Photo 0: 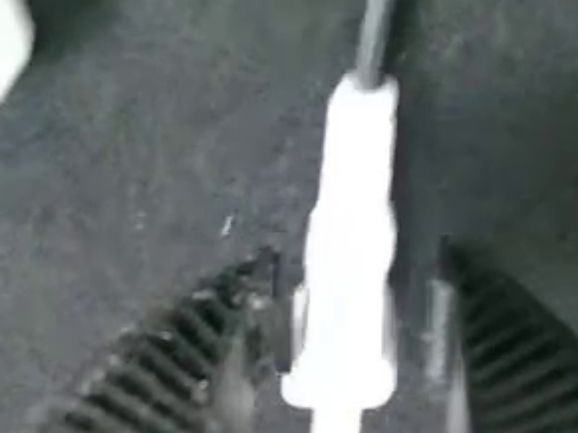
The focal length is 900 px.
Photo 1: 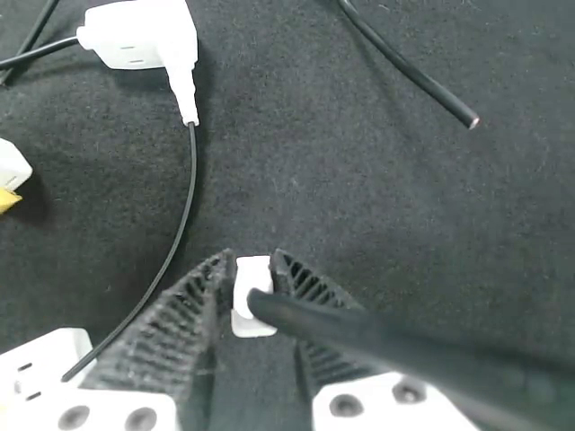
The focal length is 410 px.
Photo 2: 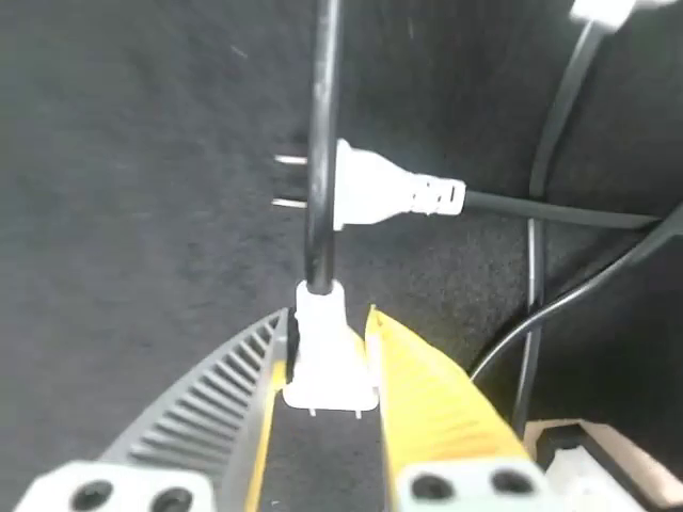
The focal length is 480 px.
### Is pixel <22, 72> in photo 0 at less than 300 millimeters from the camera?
Yes

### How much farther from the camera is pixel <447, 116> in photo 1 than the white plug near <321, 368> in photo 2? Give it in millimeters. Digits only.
87

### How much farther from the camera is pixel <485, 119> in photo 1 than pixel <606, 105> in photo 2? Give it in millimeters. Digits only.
77

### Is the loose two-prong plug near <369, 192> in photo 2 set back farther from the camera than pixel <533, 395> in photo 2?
No

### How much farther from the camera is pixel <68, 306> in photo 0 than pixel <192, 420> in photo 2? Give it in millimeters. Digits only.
53

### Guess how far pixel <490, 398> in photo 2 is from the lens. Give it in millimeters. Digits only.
173

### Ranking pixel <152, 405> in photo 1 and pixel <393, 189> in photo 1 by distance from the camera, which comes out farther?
pixel <393, 189> in photo 1

